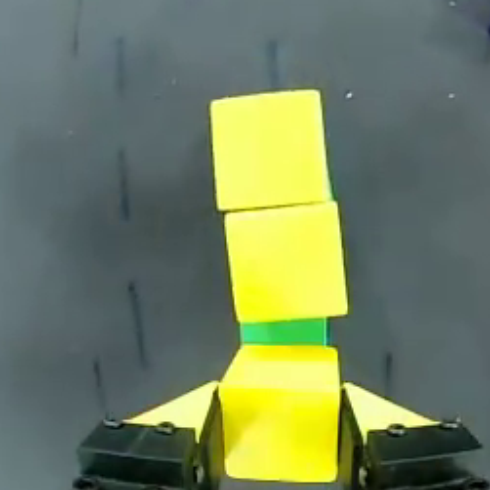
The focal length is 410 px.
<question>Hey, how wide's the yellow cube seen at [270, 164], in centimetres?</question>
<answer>3.0 centimeters</answer>
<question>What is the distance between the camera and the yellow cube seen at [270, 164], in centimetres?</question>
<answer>10.7 centimeters</answer>
